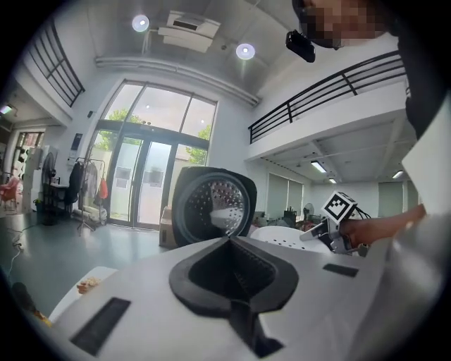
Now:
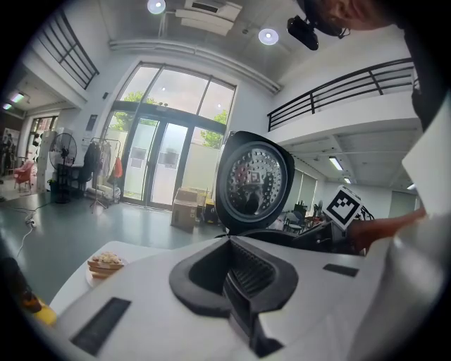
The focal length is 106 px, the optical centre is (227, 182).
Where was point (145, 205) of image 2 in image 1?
[132, 226]
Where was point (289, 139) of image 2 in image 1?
[271, 149]
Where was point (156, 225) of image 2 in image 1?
[145, 246]
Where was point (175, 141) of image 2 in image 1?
[159, 159]
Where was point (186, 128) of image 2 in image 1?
[170, 146]
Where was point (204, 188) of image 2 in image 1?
hidden
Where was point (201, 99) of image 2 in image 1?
[183, 116]
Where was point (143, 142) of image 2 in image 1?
[127, 161]
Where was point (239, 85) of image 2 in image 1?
[220, 101]
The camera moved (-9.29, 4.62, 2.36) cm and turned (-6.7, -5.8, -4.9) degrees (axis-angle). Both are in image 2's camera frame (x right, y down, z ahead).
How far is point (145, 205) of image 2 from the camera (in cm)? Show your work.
Same point in image 1: (132, 226)
Lens distortion: too large to triangulate
Depth ≈ 238.3 cm
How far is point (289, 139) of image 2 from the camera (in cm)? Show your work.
Same point in image 1: (271, 149)
Lens distortion: too large to triangulate
Depth ≈ 219.1 cm
